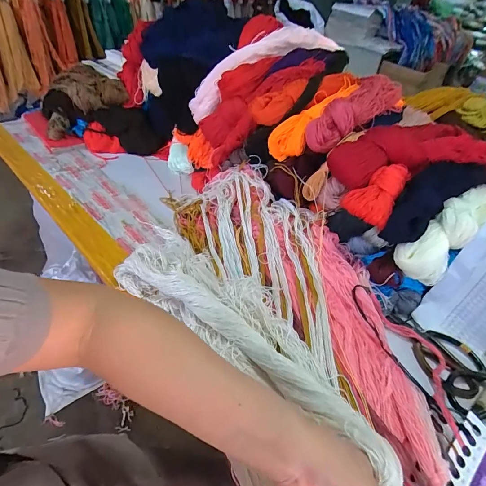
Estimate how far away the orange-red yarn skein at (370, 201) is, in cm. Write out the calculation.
Edge pixels: (401, 164), (369, 224)
True span ≈ 12.0 cm
Span in the image = √((401 - 369)² + (224 - 164)²) = 68 px
Focal length ≈ 320 px
Distance from the camera = focal length · true span / span in the image = 320 · 12.0 / 68 = 56.5 cm
